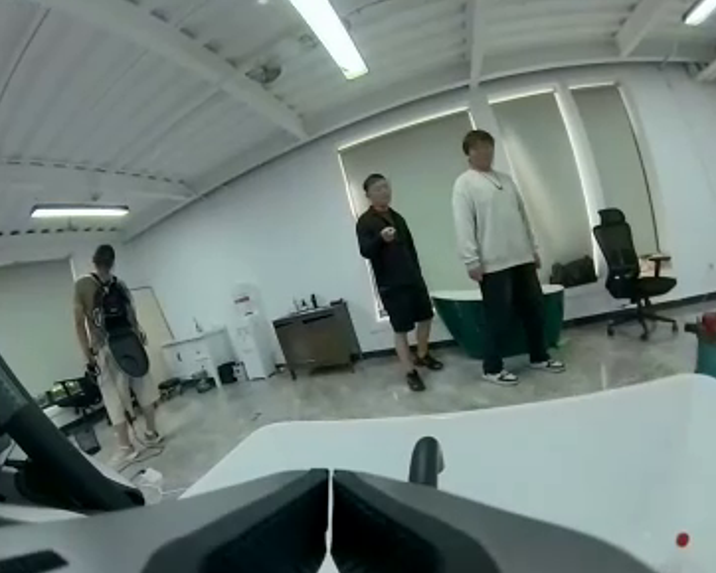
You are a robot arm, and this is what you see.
**Question:** pixel 568,121 further than 1.3 m from cam
**Answer:** Yes

**Question:** Taking depth into account, what's the distance between pixel 56,283 and pixel 224,427? Answer in a sentence.
**Answer:** From pixel 56,283 to pixel 224,427 it is 3.91 m.

**Question:** What's the camera's distance to pixel 327,457? Answer in a sentence.
**Answer:** Pixel 327,457 lies at roughly 0.75 m from the camera.

**Question:** Estimate the distance from the camera to pixel 214,141. Answer in a sentence.
**Answer:** From the lens, pixel 214,141 is about 3.07 m away.

**Question:** closer one? pixel 202,285 / pixel 519,378
Answer in a sentence.
**Answer:** Measured from the camera, the closer of pixel 202,285 and pixel 519,378 is pixel 519,378.

